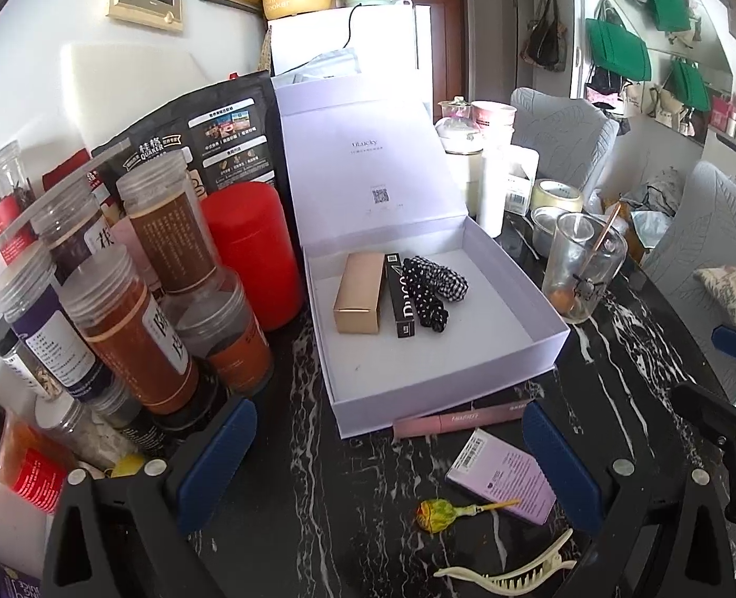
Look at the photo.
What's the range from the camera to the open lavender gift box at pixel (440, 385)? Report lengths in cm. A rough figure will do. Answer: 24 cm or so.
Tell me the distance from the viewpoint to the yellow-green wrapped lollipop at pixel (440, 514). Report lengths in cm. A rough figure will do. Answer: The camera is 19 cm from the yellow-green wrapped lollipop at pixel (440, 514).
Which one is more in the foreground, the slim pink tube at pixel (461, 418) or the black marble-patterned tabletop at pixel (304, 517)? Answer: It looks like the black marble-patterned tabletop is nearer.
